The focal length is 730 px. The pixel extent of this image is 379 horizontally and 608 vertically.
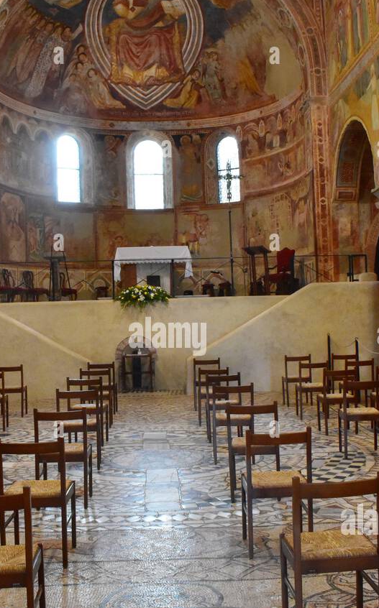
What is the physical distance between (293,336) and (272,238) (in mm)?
8249

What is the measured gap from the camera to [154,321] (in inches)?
723

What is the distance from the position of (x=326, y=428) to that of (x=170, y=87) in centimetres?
1961

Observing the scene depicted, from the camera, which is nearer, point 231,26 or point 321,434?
point 321,434

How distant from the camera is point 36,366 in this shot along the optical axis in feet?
55.4

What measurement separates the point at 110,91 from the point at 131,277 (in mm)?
6967

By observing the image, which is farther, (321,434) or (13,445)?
(321,434)

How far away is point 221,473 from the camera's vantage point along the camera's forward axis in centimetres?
898

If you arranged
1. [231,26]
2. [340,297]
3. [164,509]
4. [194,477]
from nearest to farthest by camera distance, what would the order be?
[164,509] < [194,477] < [340,297] < [231,26]

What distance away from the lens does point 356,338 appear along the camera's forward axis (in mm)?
17972

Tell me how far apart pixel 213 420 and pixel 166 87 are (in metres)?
20.6

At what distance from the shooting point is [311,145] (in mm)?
22034

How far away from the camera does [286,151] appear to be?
24919mm

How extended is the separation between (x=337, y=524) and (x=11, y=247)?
1939cm

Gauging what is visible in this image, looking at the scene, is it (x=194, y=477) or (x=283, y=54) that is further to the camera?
(x=283, y=54)

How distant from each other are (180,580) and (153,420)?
838 centimetres

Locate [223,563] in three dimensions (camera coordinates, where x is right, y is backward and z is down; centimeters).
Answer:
(27, -565, 206)

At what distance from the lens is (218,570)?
547 cm

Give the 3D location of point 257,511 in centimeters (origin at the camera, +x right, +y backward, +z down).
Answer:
(68, -725, 210)

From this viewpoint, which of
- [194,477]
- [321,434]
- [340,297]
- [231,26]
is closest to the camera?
[194,477]

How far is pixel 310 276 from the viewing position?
2238 centimetres

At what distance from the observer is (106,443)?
1131 cm

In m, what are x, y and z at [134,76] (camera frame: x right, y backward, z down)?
(-2.02, -27.63, -8.31)
